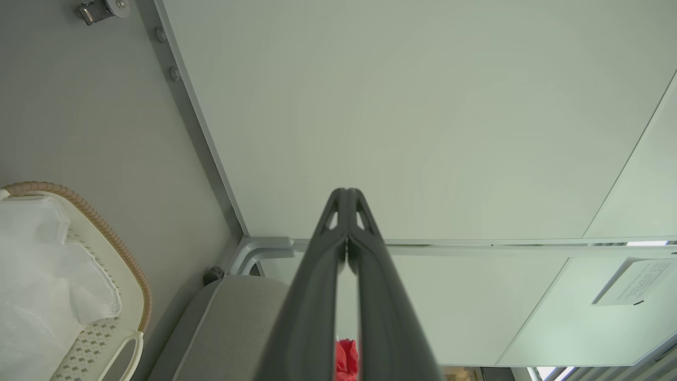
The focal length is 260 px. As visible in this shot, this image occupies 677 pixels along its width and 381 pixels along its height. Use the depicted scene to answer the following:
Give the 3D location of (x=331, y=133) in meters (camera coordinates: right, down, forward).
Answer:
(-0.023, -0.177, 0.684)

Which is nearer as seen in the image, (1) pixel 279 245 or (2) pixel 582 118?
(2) pixel 582 118

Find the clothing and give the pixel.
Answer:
(346,359)

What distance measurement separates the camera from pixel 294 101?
2.110 feet

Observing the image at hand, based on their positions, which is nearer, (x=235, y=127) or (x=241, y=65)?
(x=241, y=65)

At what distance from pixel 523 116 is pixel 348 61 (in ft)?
1.449

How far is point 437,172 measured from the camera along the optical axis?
0.708 m

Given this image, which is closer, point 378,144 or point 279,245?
point 378,144

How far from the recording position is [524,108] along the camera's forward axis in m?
0.591

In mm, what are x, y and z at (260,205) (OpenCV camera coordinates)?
(-262, 21, 830)

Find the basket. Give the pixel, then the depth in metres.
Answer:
(114, 249), 0.342 metres

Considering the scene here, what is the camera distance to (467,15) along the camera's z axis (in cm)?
50.8

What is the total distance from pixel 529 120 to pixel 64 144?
3.149 ft

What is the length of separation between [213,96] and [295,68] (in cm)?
22.6

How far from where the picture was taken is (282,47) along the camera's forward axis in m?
0.576

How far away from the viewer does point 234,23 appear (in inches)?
21.66

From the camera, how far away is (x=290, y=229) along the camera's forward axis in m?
0.887

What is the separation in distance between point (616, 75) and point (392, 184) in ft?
1.817

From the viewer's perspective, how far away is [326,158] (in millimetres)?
726
